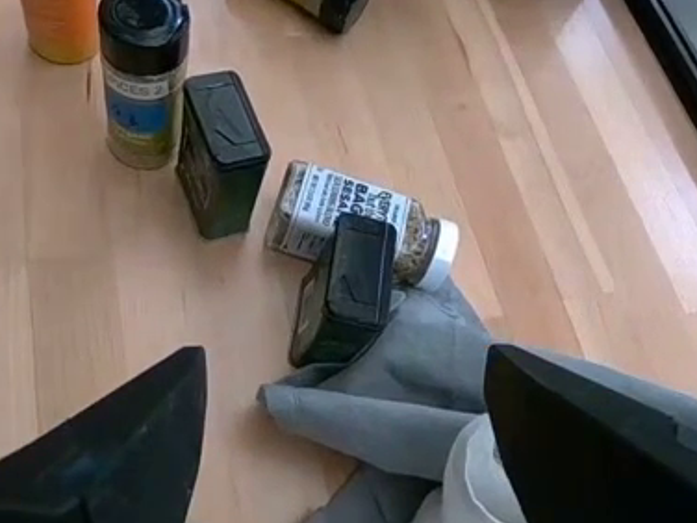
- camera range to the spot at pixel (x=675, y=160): 51.3 cm
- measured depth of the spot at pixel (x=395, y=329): 31.0 cm
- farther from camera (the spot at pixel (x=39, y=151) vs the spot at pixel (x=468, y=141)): the spot at pixel (x=468, y=141)
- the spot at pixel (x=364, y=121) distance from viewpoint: 43.6 cm
